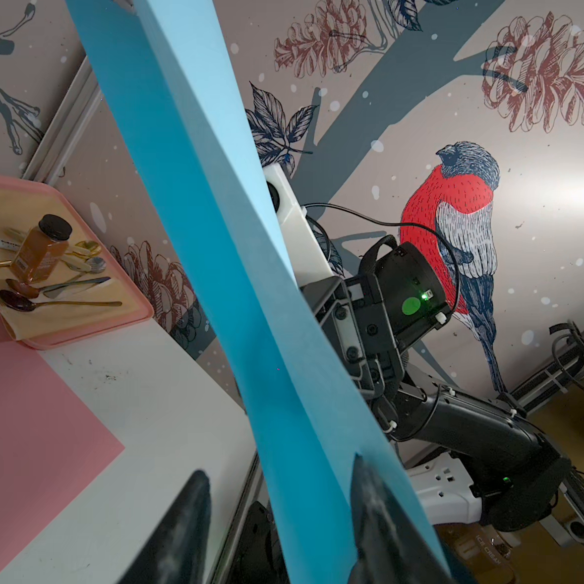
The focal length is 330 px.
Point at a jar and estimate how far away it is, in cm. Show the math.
Location: (43, 246)
Endpoints: (23, 282), (61, 217)
Apparent size = √((61 - 23)² + (282 - 217)²) = 75 px
Actual size ≈ 11.4 cm
Distance from the camera = focal length × actual size / apparent size = 330 × 11.4 / 75 = 50.2 cm
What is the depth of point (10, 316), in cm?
46.6
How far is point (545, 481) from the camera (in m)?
0.337
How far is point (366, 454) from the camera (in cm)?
8.8
